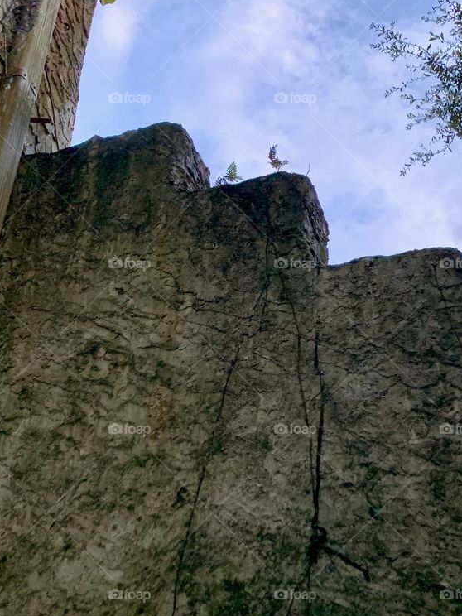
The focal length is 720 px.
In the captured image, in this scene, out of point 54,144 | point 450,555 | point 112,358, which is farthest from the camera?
point 54,144

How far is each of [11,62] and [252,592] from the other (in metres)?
2.73

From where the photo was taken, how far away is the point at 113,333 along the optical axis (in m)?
2.78

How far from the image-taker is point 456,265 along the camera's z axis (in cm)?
259

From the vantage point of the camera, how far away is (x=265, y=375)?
254cm

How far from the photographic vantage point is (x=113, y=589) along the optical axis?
2.24 metres

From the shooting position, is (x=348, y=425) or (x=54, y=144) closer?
(x=348, y=425)

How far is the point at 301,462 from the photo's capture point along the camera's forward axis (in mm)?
2317

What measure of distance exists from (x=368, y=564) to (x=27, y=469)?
48.7 inches

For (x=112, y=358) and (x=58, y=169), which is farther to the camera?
(x=58, y=169)

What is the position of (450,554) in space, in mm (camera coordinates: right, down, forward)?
(644, 721, 2012)

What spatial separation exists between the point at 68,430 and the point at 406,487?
47.6 inches

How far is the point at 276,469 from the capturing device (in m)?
2.32

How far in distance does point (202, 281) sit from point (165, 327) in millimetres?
239

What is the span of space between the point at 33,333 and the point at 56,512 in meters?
0.75

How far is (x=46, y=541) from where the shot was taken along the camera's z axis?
2.38m

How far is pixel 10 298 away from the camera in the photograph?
9.80 ft

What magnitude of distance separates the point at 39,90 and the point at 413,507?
9.62ft

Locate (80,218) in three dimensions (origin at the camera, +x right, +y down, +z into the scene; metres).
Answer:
(-0.63, -0.37, 3.13)

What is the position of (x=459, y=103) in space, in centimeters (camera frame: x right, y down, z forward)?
(264, -234, 841)

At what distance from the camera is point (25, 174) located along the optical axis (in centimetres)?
337

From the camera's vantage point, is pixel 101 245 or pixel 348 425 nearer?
pixel 348 425

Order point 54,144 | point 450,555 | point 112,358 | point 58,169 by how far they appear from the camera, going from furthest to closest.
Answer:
point 54,144, point 58,169, point 112,358, point 450,555
